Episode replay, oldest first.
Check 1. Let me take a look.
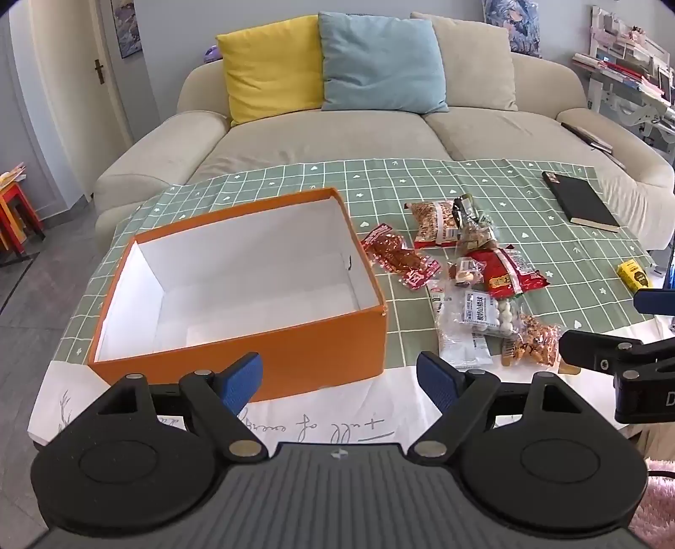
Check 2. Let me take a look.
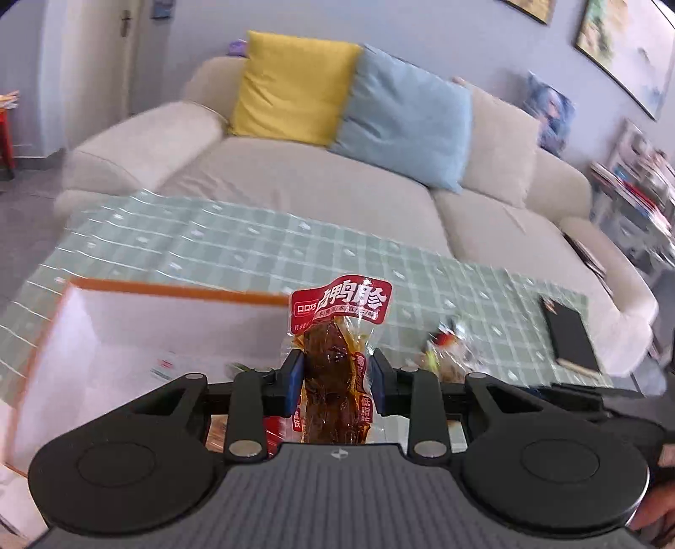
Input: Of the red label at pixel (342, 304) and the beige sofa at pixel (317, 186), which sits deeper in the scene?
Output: beige sofa
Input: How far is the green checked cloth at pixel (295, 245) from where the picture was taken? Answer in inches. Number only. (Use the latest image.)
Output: 22.4
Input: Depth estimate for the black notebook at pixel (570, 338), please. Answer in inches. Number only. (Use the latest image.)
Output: 21.2
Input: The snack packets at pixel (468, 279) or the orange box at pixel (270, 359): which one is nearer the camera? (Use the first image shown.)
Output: orange box
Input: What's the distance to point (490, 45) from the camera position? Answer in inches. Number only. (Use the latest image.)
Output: 37.9
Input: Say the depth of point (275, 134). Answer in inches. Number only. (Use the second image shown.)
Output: 37.5
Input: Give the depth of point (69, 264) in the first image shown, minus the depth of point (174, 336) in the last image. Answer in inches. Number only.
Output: 37.0
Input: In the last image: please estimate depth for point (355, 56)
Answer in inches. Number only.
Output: 33.4
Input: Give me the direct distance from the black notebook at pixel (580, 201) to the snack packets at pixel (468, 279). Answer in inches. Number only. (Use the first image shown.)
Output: 17.5
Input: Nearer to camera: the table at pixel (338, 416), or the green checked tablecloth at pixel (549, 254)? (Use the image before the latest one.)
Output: table
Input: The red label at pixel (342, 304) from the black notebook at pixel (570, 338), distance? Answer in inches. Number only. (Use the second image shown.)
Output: 25.1
